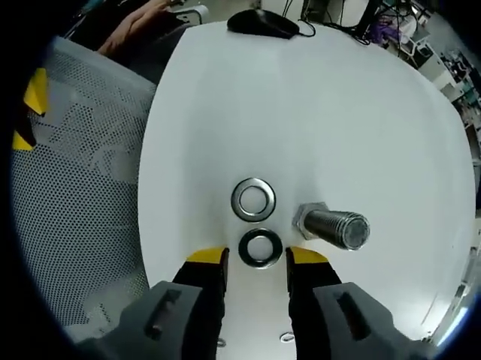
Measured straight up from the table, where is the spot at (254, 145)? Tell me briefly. Its height is 0.0 centimeters.
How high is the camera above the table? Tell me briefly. It's 13.1 centimeters up.
